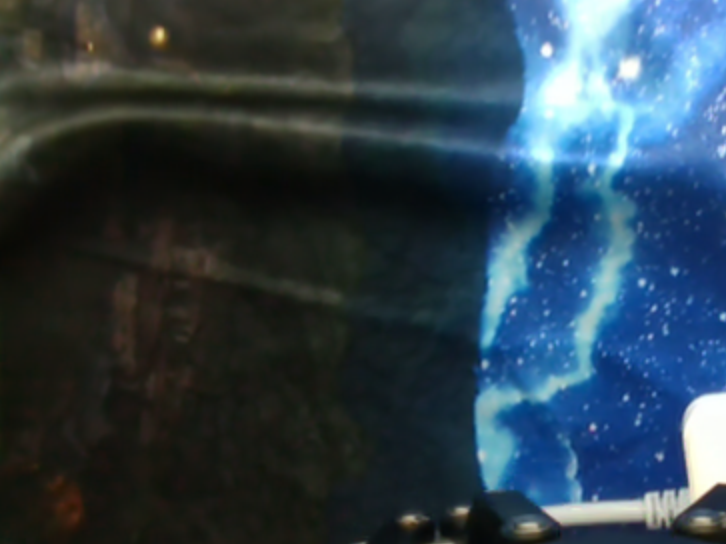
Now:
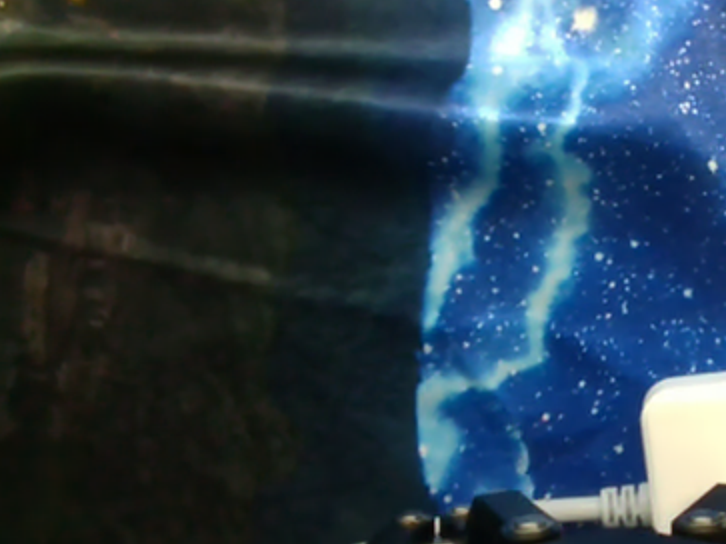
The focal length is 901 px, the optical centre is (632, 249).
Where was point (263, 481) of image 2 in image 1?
[335, 483]
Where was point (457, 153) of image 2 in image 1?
[513, 190]
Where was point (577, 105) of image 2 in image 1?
[623, 147]
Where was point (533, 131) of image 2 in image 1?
[583, 171]
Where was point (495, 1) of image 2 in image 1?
[546, 48]
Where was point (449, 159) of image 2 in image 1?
[506, 195]
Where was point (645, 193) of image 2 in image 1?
[685, 227]
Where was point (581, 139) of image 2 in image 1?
[627, 179]
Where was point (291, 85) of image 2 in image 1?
[360, 124]
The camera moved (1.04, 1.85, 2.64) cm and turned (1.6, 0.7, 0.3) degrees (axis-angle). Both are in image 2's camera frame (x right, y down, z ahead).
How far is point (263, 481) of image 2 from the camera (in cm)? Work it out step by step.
In image 1: (335, 483)
Lens distortion: small
With the camera's turn undone = (335, 483) rotated by (-1.6, -0.7, -0.3) degrees = (322, 513)
Disparity in x = 322 − 263 = 59 px
Pixels from centre = 322 − 632 = -310 px
Depth = (focal length × move right − pixels from centre × move ahead) ÷ disparity = (901 × 1.04 − (-310) × 2.64) ÷ 59 = (937.04 − (-818.4)) ÷ 59 = 1755.44 ÷ 59 = 29.8 cm
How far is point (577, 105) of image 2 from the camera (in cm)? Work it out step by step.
In image 1: (623, 147)
Lens distortion: small
With the camera's turn undone = (623, 147) rotated by (-1.6, -0.7, -0.3) degrees = (612, 172)
Disparity in y = 172 − 105 = 67 px
Pixels from centre = 172 − 249 = -77 px
Depth = (focal length × move down − pixels from centre × move ahead) ÷ disparity = (901 × 1.85 − (-77) × 2.64) ÷ 67 = (1666.85 − (-203.28)) ÷ 67 = 1870.13 ÷ 67 = 27.9 cm
